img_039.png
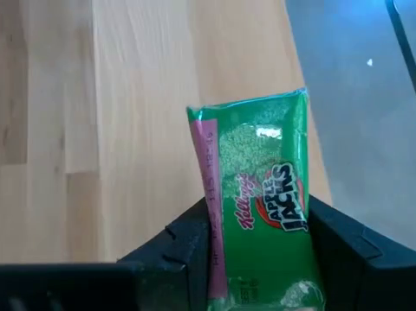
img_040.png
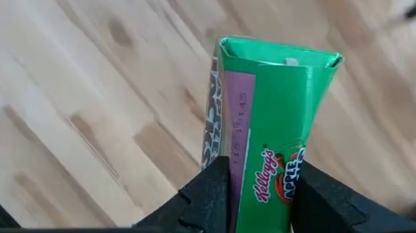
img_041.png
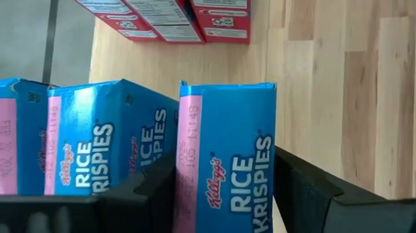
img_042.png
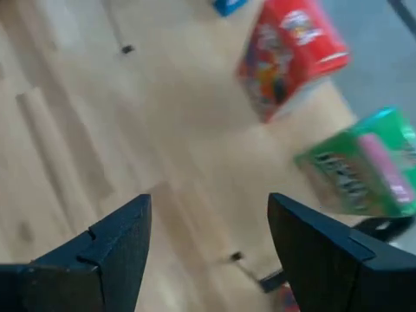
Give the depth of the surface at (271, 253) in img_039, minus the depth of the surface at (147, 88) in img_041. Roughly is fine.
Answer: -0.03 meters.
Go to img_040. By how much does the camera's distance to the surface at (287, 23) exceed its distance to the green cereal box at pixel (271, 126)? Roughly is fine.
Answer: Approximately 0.24 meters.
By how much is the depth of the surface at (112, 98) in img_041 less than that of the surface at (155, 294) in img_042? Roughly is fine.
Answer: 0.33 meters.
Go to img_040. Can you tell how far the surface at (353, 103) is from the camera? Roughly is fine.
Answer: Approximately 0.33 meters.
